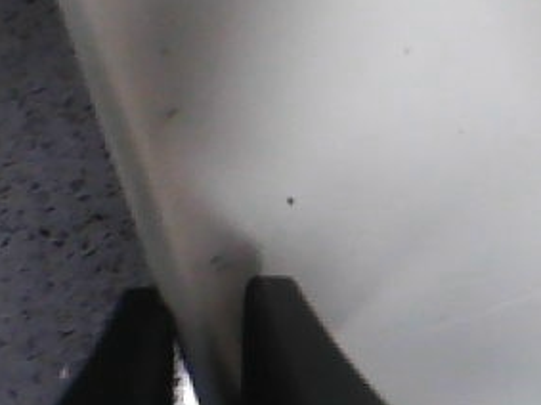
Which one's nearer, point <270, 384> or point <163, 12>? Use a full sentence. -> Weighing point <270, 384> against point <163, 12> for camera distance, the nearer is point <270, 384>.
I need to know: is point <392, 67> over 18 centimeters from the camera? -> no
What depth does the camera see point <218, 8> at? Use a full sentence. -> The camera sees point <218, 8> at a depth of 12.1 centimeters.
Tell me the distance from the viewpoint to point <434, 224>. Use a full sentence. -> Seen from the camera, point <434, 224> lies at a depth of 13.4 centimeters.
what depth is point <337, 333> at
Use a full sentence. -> From the viewpoint of this photo, point <337, 333> is 13.5 centimeters away.
